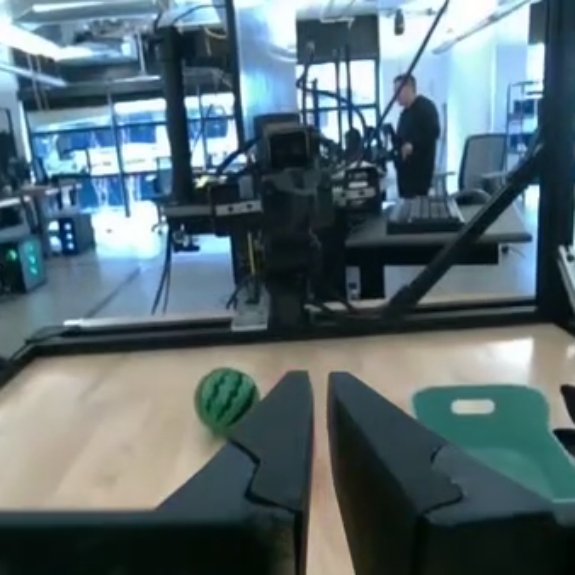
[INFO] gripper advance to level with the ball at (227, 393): 35.7 centimeters
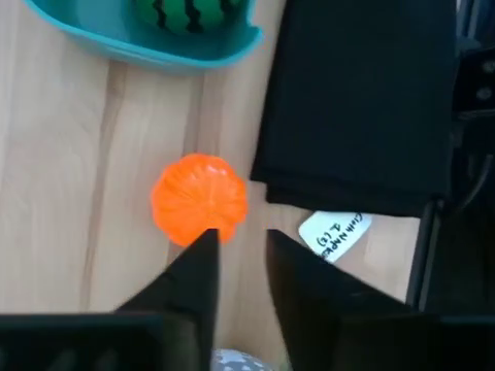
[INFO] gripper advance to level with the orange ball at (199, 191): 6.2 centimeters
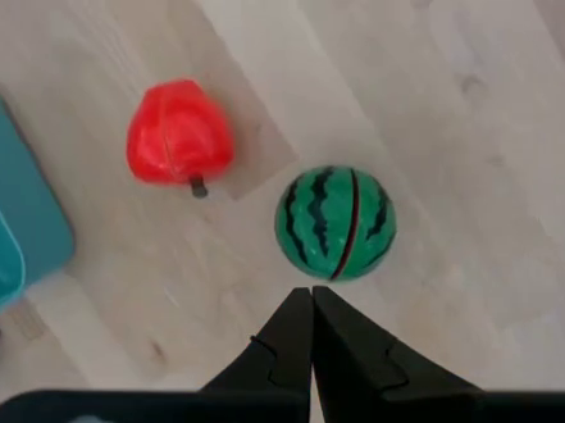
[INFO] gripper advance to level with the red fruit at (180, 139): 11.5 centimeters
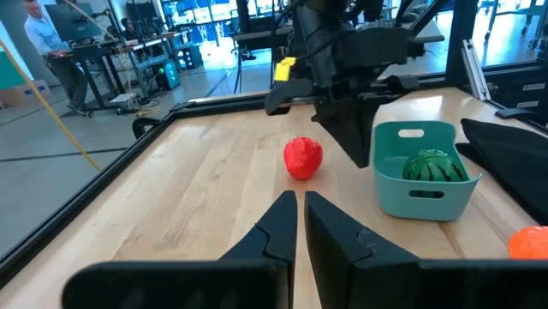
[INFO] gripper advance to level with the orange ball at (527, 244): 9.6 centimeters
